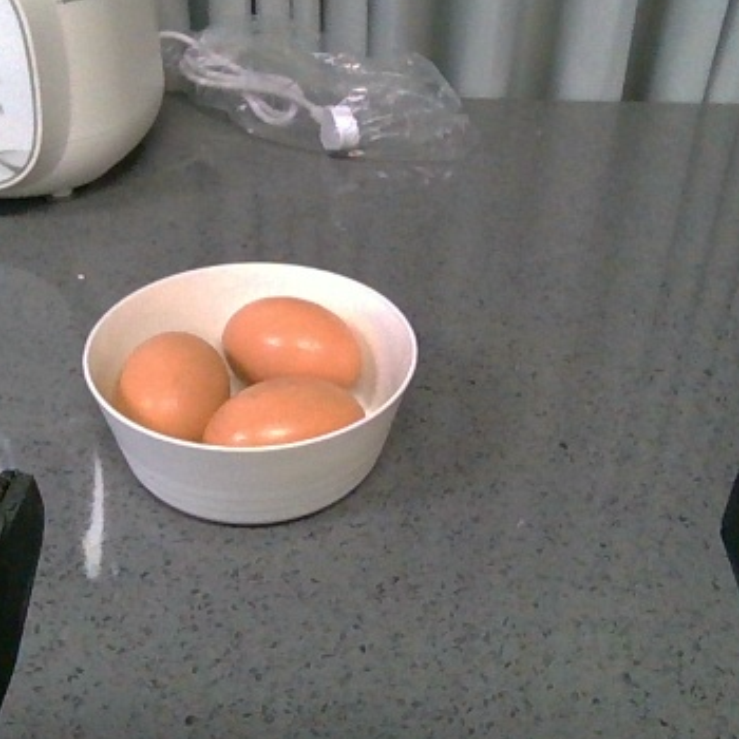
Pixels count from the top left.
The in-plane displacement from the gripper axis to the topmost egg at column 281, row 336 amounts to 16 mm to the left and 104 mm down.
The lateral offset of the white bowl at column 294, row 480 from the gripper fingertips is 10 mm to the left.
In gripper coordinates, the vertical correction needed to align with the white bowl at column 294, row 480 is 114 mm down.
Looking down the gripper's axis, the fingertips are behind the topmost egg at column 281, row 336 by 201 mm.
